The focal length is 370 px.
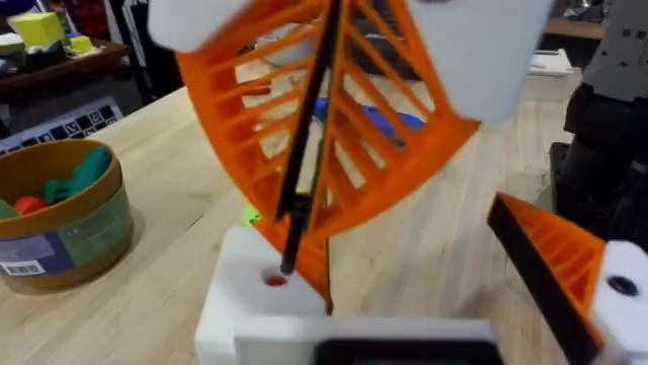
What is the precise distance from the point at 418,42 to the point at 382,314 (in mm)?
277

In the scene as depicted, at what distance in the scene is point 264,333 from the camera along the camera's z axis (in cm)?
8.2

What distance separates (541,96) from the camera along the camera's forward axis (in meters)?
0.676

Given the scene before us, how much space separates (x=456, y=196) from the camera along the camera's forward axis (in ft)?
1.505

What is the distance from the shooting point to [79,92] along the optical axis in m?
3.338

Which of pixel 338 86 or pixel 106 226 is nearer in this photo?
pixel 338 86

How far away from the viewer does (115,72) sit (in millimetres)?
3711

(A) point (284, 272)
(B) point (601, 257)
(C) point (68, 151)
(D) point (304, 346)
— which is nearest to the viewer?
(D) point (304, 346)

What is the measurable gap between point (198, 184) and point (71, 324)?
0.717 ft

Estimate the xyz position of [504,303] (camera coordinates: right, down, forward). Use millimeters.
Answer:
(166, 106, 333)

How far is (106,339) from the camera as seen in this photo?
1.041ft

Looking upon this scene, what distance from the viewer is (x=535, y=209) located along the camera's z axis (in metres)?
0.168

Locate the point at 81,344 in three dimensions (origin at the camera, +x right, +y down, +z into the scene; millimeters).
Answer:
(-204, 134, 314)

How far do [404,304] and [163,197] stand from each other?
12.88 inches

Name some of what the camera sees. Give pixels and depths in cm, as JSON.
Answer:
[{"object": "thin dark rod", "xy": [293, 243], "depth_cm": 13.6}]

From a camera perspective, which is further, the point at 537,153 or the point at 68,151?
the point at 537,153

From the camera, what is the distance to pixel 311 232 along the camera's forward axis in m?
0.130

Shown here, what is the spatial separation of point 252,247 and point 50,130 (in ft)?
5.526
